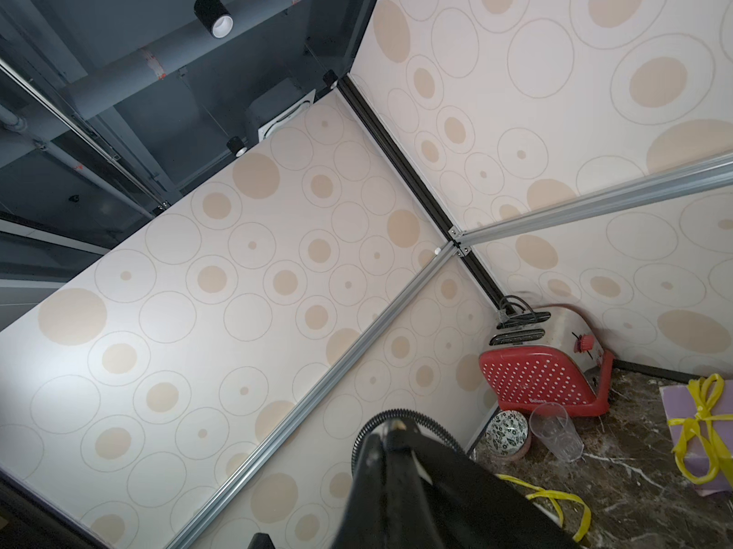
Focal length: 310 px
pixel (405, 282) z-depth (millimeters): 874
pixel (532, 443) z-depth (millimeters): 725
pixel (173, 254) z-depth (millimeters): 695
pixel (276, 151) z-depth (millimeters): 774
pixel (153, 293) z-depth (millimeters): 682
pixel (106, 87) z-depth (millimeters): 1877
